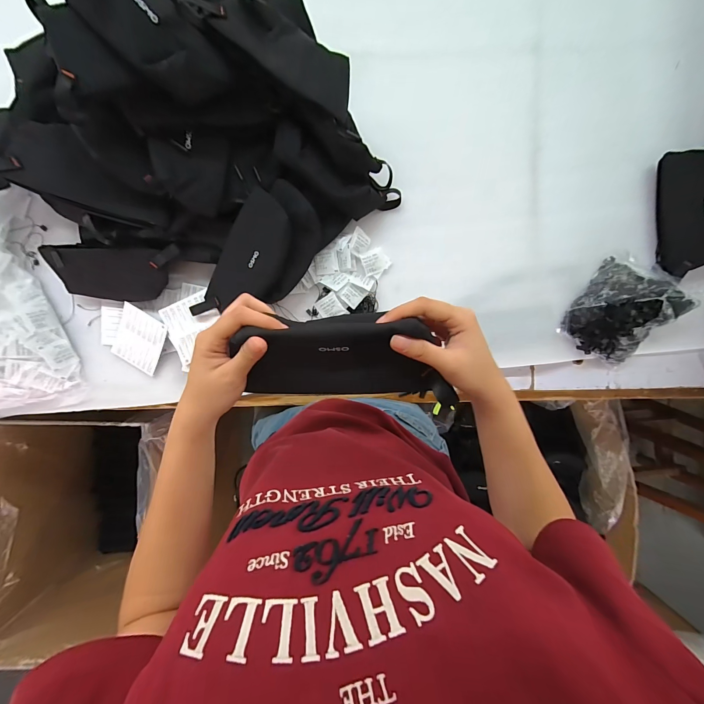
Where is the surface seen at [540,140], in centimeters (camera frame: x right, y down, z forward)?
(32.0, -36.0, 54.0)

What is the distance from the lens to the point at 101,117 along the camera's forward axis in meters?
0.41

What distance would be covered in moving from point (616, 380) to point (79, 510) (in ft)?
5.07

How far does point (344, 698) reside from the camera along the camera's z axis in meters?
0.15

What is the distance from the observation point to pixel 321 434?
0.36 m

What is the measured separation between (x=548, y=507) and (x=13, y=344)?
0.78m

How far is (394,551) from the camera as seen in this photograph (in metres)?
0.20

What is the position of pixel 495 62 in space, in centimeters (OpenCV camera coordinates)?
(23.7, -48.0, 52.7)

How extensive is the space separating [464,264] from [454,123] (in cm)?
22.7

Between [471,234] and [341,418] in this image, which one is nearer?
[341,418]

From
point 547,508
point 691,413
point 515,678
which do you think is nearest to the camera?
point 515,678

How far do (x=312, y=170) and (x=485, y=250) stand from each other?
0.31 meters

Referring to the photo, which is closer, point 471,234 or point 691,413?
point 471,234

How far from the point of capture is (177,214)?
46.6 centimetres

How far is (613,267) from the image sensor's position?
0.53 m

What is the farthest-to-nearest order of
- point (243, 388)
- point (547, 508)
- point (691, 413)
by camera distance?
point (691, 413)
point (547, 508)
point (243, 388)

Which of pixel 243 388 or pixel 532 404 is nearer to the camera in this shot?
pixel 243 388

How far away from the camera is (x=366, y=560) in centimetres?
19.8

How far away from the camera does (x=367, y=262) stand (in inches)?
21.28

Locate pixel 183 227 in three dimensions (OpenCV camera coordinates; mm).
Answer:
(-259, -191, 482)

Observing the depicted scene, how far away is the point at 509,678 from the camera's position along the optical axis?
153 mm

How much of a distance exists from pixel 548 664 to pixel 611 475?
31.11 inches

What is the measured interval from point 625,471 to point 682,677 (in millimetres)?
727
